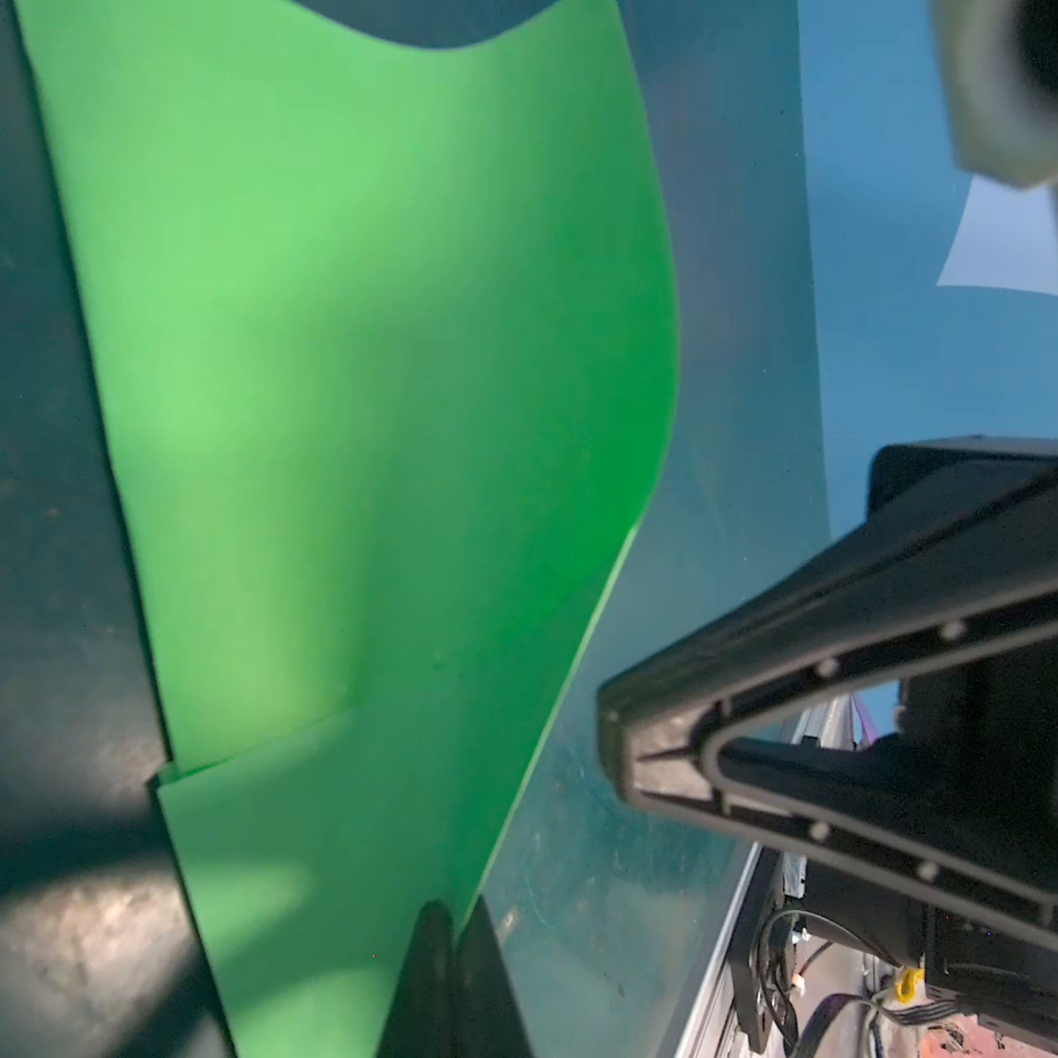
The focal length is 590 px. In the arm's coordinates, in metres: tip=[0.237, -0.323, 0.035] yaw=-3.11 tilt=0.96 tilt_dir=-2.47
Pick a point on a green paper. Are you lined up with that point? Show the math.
Green paper: pixel (294, 402)
Going straight down, the gripper lands at: (350, 865)
Offset right in the image ~ -0.023 m
Offset up in the image ~ 0.072 m
Image right, in the arm's axes = (cos(yaw), sin(yaw)) = (cos(-3.11), sin(-3.11)) = (-1.000, -0.032)
Image up, in the arm's axes = (-sin(yaw), cos(yaw)) = (0.032, -1.000)
Move = offset right * image right + offset up * image up = -0.023 * (-1.000, -0.032) + 0.072 * (0.032, -1.000) = (0.025, -0.071) m
Goal = tip + move = (0.237, -0.323) + (0.025, -0.071) = (0.262, -0.394) m
Length of the move = sqrt(0.025**2 + (-0.071)**2) = 0.075 m
Lined up (within 0.02 m)? 0.075 >= 0.02, so no
